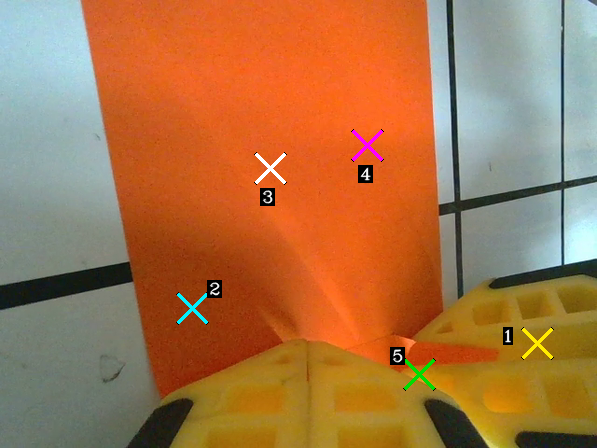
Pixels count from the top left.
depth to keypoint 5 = 0.106 metres.
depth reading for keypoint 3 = 0.088 metres.
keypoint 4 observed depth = 0.106 metres.
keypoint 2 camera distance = 0.078 metres.
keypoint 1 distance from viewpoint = 0.101 metres.
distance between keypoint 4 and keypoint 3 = 0.033 metres.
